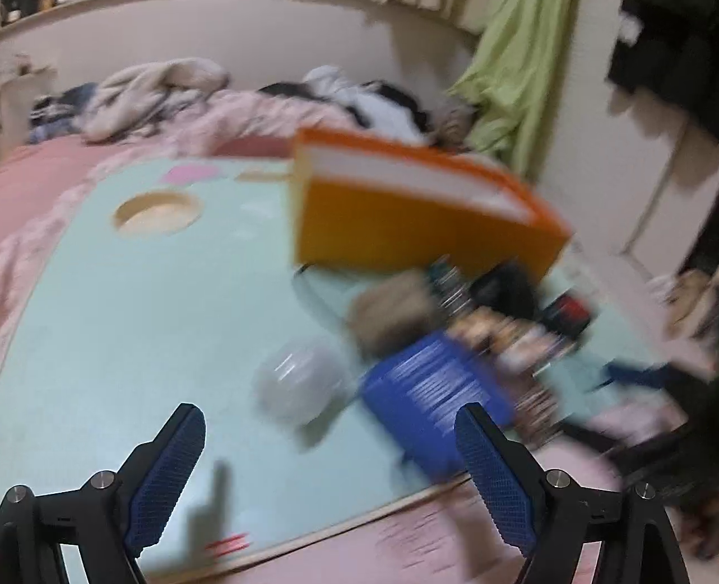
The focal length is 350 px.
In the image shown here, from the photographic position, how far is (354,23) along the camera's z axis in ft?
3.51

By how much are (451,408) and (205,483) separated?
0.11 meters

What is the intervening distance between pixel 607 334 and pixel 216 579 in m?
0.37

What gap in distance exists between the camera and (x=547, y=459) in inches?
5.60

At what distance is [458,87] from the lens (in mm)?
1043

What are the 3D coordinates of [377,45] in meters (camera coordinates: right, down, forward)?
(0.097, -1.015, 1.152)

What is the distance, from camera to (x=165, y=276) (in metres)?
0.19

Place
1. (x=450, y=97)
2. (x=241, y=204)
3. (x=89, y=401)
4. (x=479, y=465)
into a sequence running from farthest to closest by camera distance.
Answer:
(x=450, y=97)
(x=241, y=204)
(x=89, y=401)
(x=479, y=465)

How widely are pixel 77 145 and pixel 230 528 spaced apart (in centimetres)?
121.0

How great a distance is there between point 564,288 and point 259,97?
2.037ft

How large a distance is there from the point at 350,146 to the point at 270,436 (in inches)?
9.92

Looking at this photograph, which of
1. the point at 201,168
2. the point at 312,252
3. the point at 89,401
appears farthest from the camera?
the point at 201,168

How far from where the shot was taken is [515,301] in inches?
8.20

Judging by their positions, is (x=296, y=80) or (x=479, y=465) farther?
(x=296, y=80)

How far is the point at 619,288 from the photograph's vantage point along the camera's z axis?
78.3 centimetres

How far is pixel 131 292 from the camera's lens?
0.18 m

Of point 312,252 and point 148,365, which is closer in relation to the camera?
point 148,365

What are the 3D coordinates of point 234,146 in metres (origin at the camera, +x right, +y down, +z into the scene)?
(-0.153, -0.185, 0.387)

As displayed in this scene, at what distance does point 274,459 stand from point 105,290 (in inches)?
5.76

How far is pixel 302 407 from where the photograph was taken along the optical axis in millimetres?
136

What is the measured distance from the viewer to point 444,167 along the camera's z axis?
325 millimetres

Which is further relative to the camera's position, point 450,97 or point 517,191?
point 450,97

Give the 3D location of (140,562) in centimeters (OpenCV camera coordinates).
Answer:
(-7.9, 10.0, 7.8)
